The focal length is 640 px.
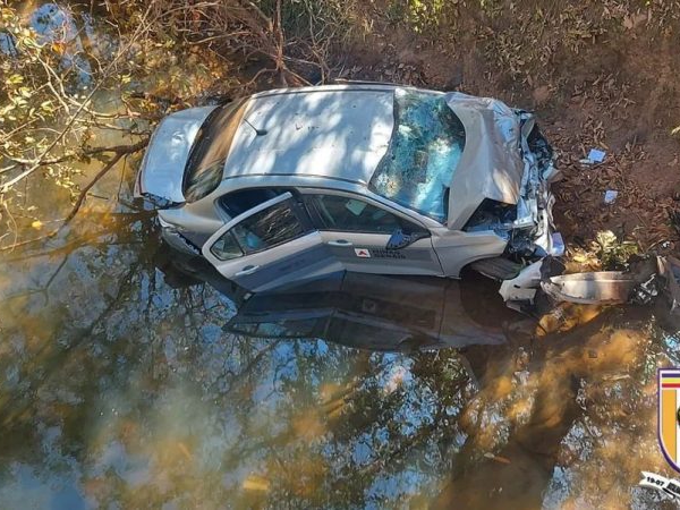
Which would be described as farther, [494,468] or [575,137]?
[575,137]

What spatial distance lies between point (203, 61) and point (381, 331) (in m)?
5.32

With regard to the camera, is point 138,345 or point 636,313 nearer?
point 636,313

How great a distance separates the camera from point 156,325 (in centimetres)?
704

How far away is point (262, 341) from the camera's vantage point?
6.67m

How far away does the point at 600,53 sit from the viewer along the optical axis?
6828 millimetres

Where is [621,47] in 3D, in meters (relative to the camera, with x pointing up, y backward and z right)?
(2.21, -6.66, 3.00)

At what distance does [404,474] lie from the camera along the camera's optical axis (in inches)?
219

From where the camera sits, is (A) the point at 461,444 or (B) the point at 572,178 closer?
(A) the point at 461,444

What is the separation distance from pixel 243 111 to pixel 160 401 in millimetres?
3005

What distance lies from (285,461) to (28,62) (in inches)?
219

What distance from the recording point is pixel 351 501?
5.53m

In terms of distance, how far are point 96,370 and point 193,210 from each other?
2.02 metres

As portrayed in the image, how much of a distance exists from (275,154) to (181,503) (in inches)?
127

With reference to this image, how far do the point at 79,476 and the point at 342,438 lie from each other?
247 centimetres

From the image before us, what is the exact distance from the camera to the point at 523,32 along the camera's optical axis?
7204 mm

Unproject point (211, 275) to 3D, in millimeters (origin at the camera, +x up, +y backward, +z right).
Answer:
(-237, -7267, -1451)

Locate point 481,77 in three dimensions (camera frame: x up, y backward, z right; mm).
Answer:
(2139, -7619, 1703)

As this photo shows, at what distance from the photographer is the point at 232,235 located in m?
6.06

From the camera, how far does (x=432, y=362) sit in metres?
6.13

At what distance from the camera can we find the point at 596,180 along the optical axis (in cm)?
655
